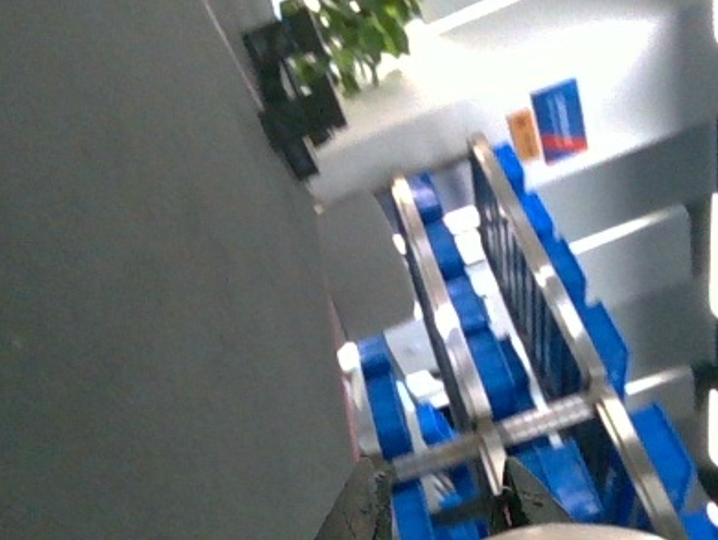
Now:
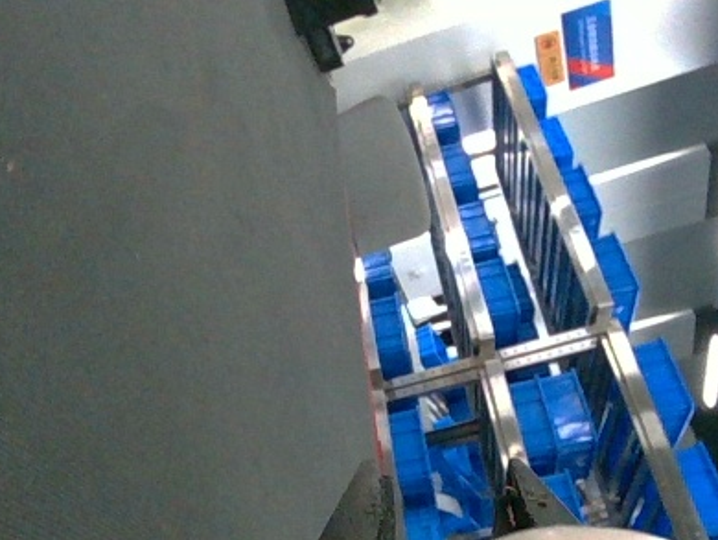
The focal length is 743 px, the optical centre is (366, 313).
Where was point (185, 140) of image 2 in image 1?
[169, 280]
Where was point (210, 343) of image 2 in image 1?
[199, 467]
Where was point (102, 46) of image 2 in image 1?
[91, 212]
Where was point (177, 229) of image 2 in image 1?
[165, 365]
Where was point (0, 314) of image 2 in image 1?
[11, 476]
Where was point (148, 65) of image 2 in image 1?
[133, 218]
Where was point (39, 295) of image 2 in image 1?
[43, 453]
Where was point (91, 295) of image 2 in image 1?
[88, 444]
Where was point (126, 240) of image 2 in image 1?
[118, 386]
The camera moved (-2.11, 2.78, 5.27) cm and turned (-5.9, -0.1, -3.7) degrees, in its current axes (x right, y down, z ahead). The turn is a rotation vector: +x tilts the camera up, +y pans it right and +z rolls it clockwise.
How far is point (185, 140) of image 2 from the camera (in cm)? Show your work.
In image 1: (169, 280)
Lens distortion: small
Without the rotation = (169, 280) rotated by (5.9, 0.1, 3.7) degrees = (173, 190)
Parallax in y = 190 - 140 = 50 px
Pixels from centre = 190 - 313 = -123 px
Depth = (focal length * move down - pixels from centre * move ahead) / parallax = (743 * 2.78 - (-123) * 5.27) / 50 = (2065.54 - (-648.21)) / 50 = 2713.75 / 50 = 54.3 cm
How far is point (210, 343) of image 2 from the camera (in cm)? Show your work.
In image 1: (199, 467)
Lens distortion: small
Without the rotation = (199, 467) rotated by (5.9, 0.1, 3.7) degrees = (196, 378)
Parallax in y = 378 - 343 = 35 px
Pixels from centre = 378 - 313 = 65 px
Depth = (focal length * move down - pixels from centre * move ahead) / parallax = (743 * 2.78 - 65 * 5.27) / 35 = (2065.54 - 342.55) / 35 = 1722.99 / 35 = 49.2 cm
